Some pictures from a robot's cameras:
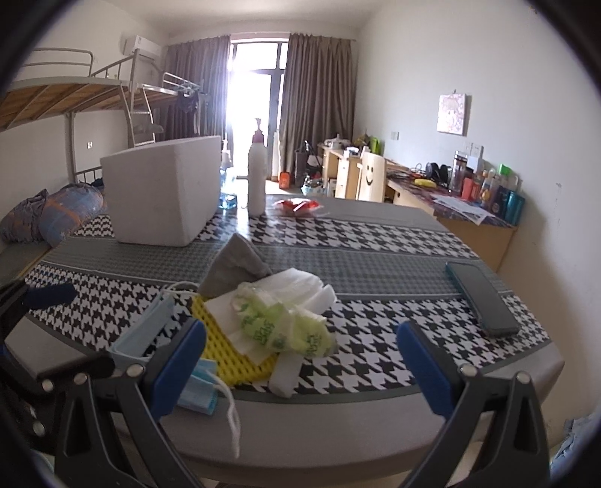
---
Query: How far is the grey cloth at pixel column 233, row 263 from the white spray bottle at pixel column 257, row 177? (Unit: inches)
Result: 9.7 inches
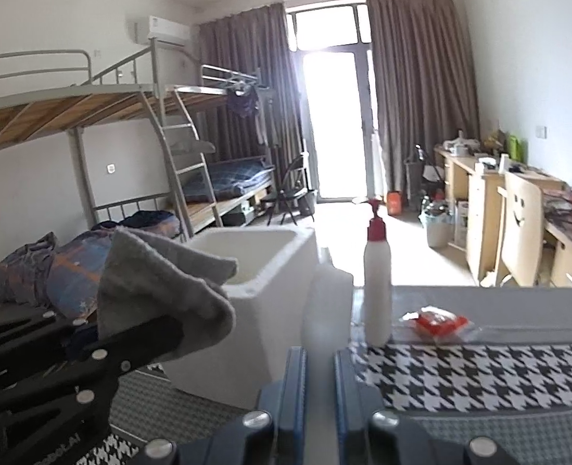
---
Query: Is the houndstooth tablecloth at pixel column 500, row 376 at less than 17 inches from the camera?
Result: Yes
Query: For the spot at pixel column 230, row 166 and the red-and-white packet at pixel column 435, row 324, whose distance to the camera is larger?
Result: The spot at pixel column 230, row 166
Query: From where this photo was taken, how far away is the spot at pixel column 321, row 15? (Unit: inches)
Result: 132.1 inches
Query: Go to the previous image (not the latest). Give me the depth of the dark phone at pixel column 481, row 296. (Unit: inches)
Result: 9.8 inches
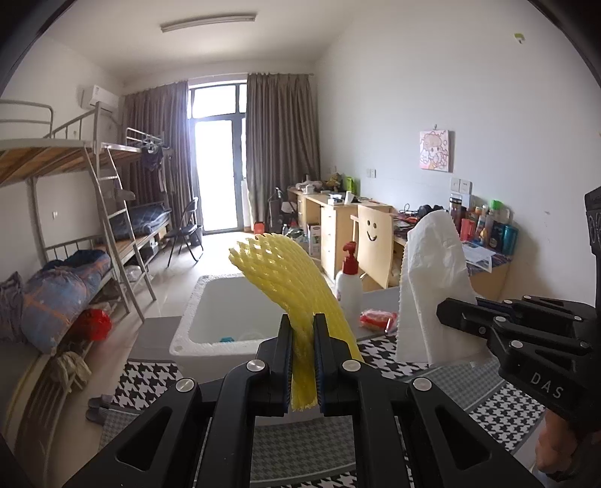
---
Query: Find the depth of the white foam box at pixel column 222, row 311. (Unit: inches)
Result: 13.5 inches
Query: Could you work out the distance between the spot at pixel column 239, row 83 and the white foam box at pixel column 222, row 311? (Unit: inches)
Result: 160.4 inches
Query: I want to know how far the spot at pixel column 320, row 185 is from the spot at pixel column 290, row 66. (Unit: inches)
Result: 90.9 inches
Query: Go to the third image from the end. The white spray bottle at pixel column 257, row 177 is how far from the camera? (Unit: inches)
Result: 16.3 inches
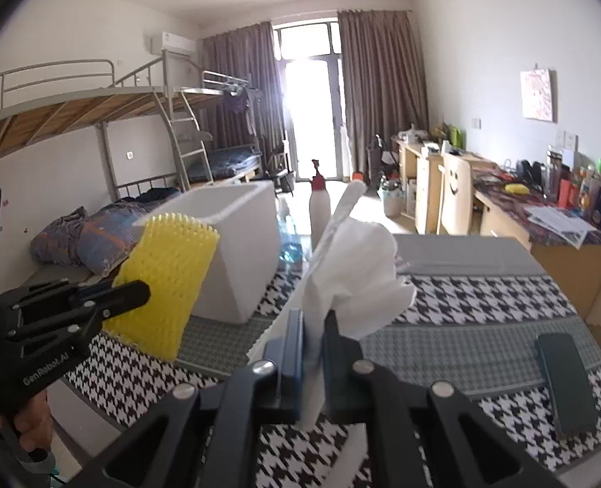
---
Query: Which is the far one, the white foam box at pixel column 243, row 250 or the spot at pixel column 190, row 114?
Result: The spot at pixel column 190, row 114
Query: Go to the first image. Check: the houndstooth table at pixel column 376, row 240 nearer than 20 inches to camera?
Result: Yes
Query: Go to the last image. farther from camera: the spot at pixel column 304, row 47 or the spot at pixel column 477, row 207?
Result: The spot at pixel column 304, row 47
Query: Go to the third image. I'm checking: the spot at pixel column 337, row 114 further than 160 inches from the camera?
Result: No
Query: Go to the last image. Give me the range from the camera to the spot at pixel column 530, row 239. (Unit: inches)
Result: 19.0 inches
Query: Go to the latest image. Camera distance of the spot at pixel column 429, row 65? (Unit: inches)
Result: 99.2 inches
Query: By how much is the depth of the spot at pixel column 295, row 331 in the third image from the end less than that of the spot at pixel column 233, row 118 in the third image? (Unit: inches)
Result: 110.6 inches
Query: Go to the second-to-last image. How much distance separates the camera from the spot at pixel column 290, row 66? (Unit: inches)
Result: 112.2 inches
